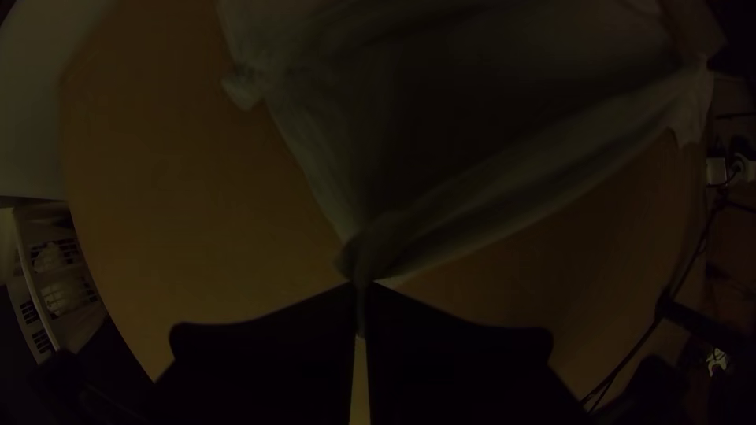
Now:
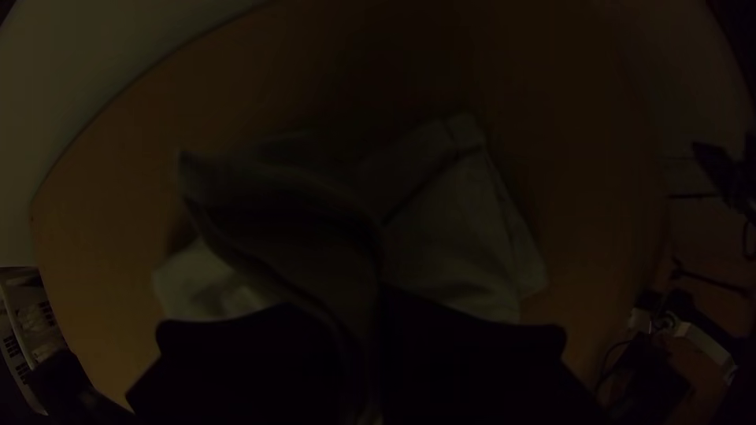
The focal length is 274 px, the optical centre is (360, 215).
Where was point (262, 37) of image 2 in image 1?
out of view
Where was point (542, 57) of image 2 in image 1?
out of view
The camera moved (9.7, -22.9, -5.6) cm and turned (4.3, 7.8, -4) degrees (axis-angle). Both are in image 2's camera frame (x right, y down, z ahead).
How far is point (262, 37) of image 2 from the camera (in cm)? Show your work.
Match in image 1: out of view, so can't triangulate
Estimated depth: about 22.4 cm
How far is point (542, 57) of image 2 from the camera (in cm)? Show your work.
Match in image 1: out of view, so can't triangulate
Estimated depth: about 26.2 cm
